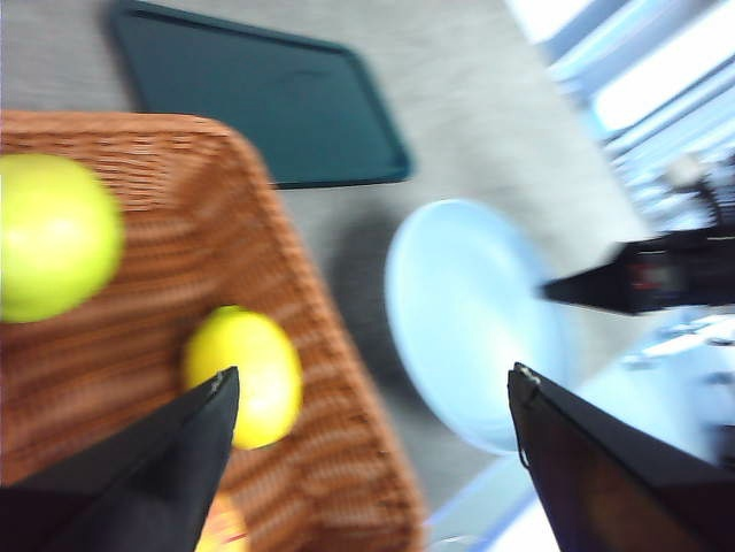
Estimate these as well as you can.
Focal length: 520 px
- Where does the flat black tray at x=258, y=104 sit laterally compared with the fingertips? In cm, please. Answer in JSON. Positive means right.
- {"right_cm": -10.2}
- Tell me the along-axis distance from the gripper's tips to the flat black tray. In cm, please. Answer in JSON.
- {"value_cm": 36.3}
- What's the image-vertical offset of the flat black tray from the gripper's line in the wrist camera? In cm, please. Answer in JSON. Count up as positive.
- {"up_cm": 5.3}
